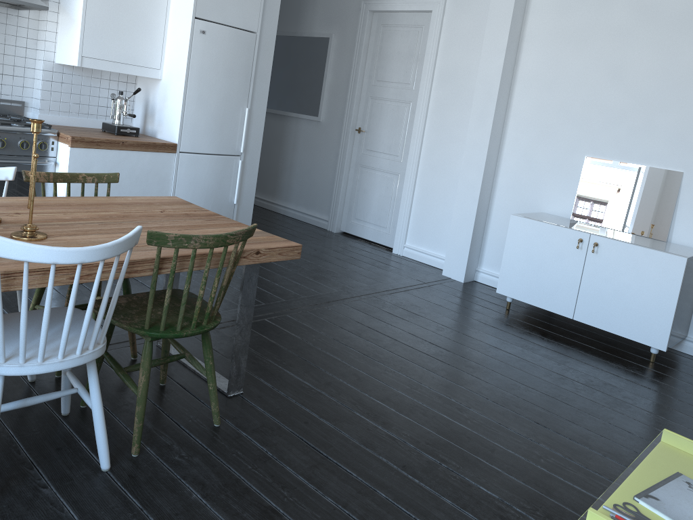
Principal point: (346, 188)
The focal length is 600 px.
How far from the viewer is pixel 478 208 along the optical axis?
5089 millimetres

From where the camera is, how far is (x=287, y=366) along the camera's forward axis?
118 inches

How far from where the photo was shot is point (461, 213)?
517cm

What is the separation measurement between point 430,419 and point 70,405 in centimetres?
152

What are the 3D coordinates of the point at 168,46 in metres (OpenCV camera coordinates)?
(-1.35, -1.08, 4.53)

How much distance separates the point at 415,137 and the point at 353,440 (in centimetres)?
368

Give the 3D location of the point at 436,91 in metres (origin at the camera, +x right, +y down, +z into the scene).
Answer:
(0.84, -0.91, 5.59)

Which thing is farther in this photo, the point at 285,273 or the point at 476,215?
the point at 476,215

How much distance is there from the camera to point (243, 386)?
267cm

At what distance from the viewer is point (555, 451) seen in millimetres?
2577

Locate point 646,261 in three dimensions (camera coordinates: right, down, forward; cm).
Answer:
(193, 46, 383)

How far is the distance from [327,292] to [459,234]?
147 cm

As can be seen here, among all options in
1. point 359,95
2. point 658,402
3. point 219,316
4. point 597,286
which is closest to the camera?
point 219,316

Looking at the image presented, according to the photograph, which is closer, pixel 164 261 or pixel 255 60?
pixel 164 261

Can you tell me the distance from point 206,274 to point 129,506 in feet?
2.48

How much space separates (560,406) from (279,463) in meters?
1.57

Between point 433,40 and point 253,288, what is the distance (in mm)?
3700

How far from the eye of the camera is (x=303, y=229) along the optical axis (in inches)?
250

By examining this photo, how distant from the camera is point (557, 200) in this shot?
480cm

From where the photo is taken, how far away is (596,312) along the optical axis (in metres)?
4.04

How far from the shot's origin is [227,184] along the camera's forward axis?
483cm

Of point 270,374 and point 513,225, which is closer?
point 270,374

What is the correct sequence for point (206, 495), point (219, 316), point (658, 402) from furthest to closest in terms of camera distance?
point (658, 402) > point (219, 316) > point (206, 495)
